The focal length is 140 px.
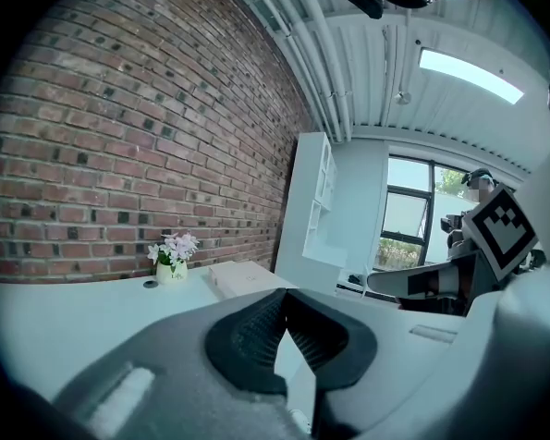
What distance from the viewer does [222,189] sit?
0.723m

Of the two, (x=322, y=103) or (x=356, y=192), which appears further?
(x=356, y=192)

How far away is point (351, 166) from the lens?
2.071 m

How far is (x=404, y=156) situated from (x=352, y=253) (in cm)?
203.7

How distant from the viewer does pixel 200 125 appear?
0.528 metres

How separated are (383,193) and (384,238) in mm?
812

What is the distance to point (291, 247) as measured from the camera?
3.969 feet

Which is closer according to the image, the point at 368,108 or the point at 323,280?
the point at 323,280

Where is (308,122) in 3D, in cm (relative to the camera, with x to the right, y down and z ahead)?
(39.8, -121.1, 149.6)

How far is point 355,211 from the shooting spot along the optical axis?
201.8 centimetres

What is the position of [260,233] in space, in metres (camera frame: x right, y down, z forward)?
(-0.118, 0.106, 1.098)

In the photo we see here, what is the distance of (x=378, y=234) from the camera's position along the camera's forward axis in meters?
1.858

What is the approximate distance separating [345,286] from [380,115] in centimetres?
251.0

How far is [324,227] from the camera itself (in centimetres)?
197.6

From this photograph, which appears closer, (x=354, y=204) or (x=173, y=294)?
(x=173, y=294)

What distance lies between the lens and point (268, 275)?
0.577m

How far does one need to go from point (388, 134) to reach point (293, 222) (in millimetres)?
2240

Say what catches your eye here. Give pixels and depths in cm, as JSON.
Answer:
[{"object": "folder", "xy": [241, 278], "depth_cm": 51.1}]
